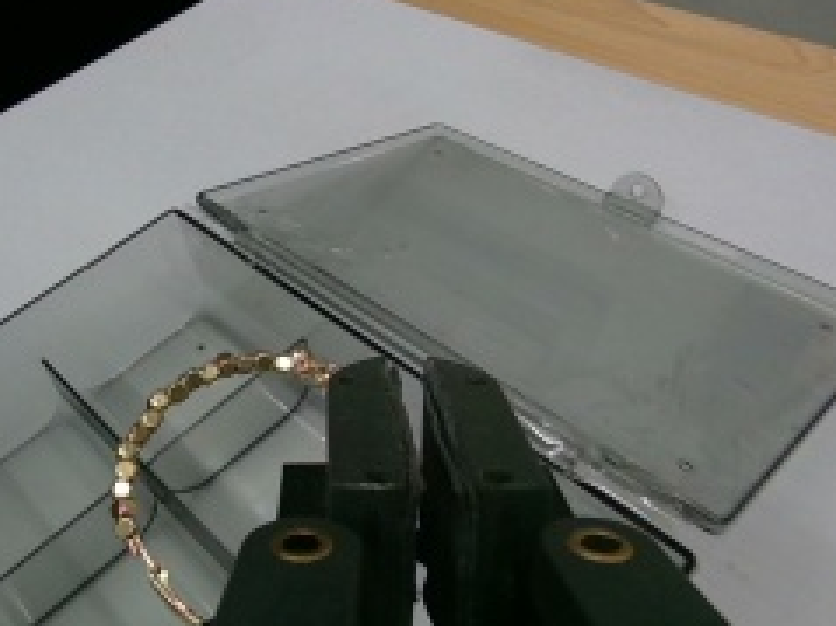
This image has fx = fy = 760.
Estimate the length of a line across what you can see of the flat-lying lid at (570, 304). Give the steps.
Real span ≈ 18.7 cm
Endpoints: (308, 161), (802, 432)
Span in pixels = sqrt((802 - 308)^2 + (432 - 161)^2) = 563 px
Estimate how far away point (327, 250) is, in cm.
23.2
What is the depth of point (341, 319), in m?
0.202
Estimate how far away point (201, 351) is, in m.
0.259
